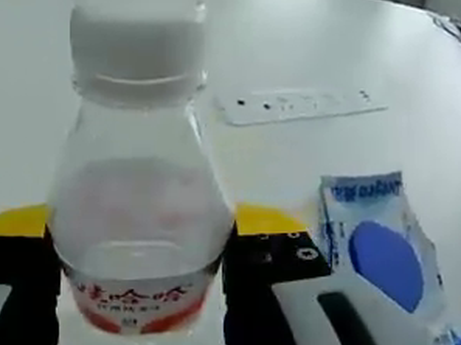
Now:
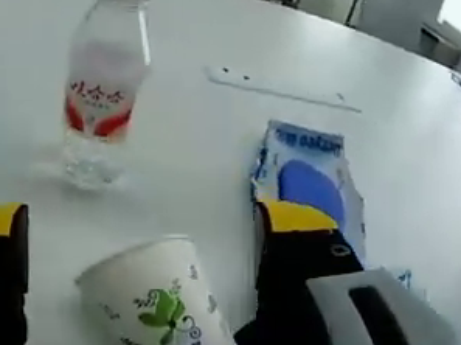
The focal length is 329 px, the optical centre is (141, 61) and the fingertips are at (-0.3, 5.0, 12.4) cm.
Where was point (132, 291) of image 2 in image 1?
out of view
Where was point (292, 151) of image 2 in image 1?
[353, 209]
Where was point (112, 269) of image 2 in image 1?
out of view
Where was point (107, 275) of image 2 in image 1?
out of view
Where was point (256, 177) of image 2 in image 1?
[331, 265]
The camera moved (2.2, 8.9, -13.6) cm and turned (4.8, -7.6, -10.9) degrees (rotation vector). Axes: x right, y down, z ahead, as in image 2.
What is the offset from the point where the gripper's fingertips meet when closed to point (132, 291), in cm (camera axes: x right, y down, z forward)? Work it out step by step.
Match in image 1: out of view, so can't triangulate
Depth by eye ≈ 13.0 cm
Right of the camera ≈ -0.4 cm
Down from the camera ≈ 11.0 cm
From the fingertips = (right, down, depth) − fingertips = (-0.4, 11.0, 13.0) − (-0.3, 5.0, 12.4) = (-0.1, 6.0, 0.6) cm
If I closed now, would that point be between the fingertips? no
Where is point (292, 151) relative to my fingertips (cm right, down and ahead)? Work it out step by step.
Match in image 1: (353, 209)
Lens distortion: too large to triangulate
Depth by eye ≈ 32.6 cm
Right of the camera ≈ 16.6 cm
Down from the camera ≈ 9.9 cm
From the fingertips = (right, down, depth) − fingertips = (16.6, 9.9, 32.6) − (-0.3, 5.0, 12.4) = (16.9, 4.9, 20.2) cm
If I closed now, would that point be between the fingertips? no
